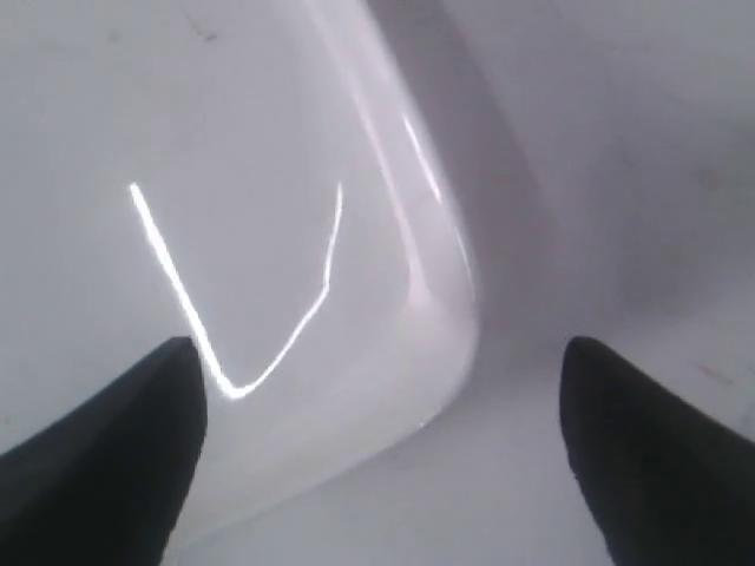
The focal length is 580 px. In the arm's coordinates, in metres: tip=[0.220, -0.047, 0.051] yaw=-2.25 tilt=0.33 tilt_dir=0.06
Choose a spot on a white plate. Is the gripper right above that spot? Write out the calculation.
White plate: at (224, 177)
Where the gripper would land: (413, 344)
Error right in the picture ≈ -0.059 m
Error up in the picture ≈ 0.050 m
Picture right, in the arm's axes = (cos(yaw), sin(yaw)) = (cos(-2.25), sin(-2.25)) = (-0.628, -0.778)
Picture up, in the arm's axes = (-sin(yaw), cos(yaw)) = (0.778, -0.628)
Move = error right × picture right + error up × picture up = -0.059 × (-0.628, -0.778) + 0.050 × (0.778, -0.628) = (0.076, 0.015) m
Goal = tip + move = (0.220, -0.047) + (0.076, 0.015) = (0.296, -0.032) m
Length of the move = √(0.076² + 0.015²) = 0.077 m
Lined up (within 0.02 m)? 0.077 ≥ 0.02, so no
